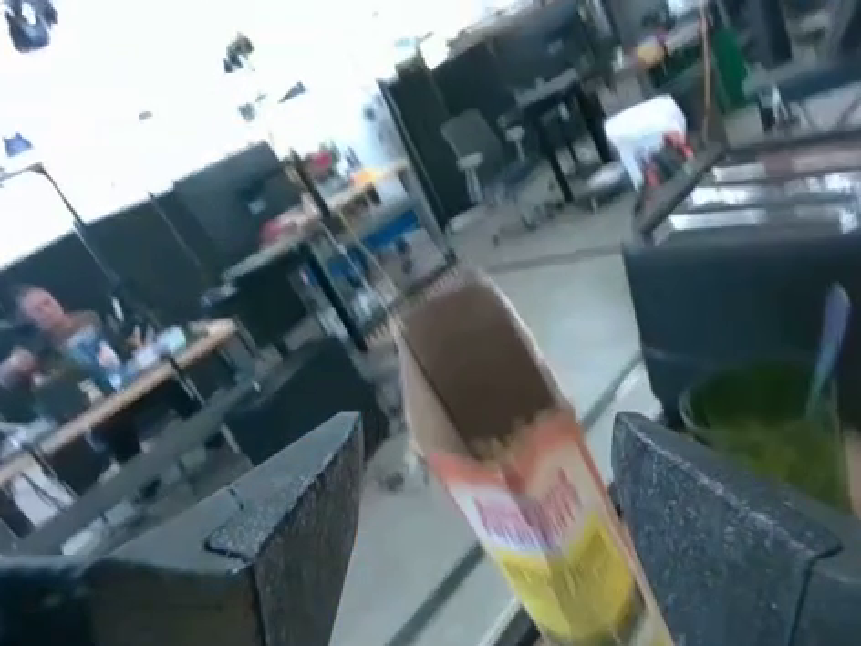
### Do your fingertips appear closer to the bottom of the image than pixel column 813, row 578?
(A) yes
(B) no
B

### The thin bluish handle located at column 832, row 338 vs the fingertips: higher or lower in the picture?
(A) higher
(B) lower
A

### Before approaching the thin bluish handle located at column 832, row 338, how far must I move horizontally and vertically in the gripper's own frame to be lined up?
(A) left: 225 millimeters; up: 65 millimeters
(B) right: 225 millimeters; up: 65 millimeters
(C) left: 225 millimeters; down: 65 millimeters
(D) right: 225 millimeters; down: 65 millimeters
D

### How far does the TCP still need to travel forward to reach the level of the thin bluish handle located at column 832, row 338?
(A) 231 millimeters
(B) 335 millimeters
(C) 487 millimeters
A

